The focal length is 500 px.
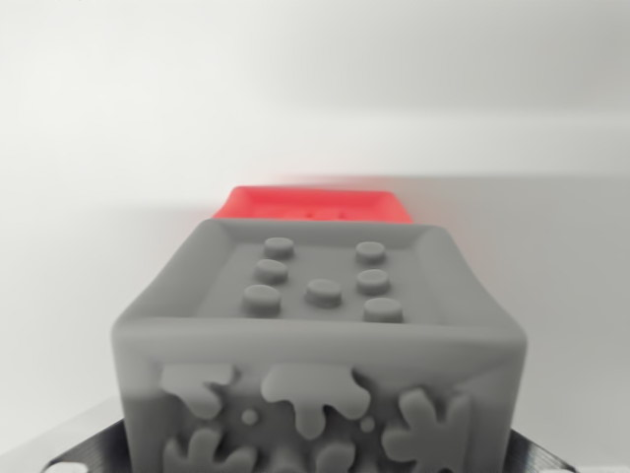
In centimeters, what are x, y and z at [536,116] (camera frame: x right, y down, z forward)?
(6.7, -3.8, 15.7)

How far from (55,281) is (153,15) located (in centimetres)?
9.4

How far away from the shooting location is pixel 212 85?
0.507ft

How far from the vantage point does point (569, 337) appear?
179mm

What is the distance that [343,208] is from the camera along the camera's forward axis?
6.01 inches

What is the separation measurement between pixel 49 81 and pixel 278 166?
0.074 meters

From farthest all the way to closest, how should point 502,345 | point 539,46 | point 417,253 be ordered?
point 539,46, point 417,253, point 502,345

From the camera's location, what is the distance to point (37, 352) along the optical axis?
18.0cm

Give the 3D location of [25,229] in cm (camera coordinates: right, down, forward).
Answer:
(-9.9, -0.3, 16.8)

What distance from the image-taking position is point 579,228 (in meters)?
0.168

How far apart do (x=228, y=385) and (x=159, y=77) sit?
0.115m

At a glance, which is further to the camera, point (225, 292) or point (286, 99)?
point (286, 99)

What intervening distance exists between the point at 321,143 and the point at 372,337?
0.333 ft

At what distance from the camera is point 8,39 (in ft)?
0.494

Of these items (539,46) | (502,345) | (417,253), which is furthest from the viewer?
(539,46)

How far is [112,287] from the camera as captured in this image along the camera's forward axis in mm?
173

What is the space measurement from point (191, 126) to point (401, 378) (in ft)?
0.382

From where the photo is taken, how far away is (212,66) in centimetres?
15.3

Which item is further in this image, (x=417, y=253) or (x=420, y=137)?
(x=420, y=137)

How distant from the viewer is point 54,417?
0.616ft

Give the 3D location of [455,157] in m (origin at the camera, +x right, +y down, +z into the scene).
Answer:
(0.043, -0.026, 0.161)

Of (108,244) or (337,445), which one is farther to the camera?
(108,244)

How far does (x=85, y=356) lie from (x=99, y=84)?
3.75 inches
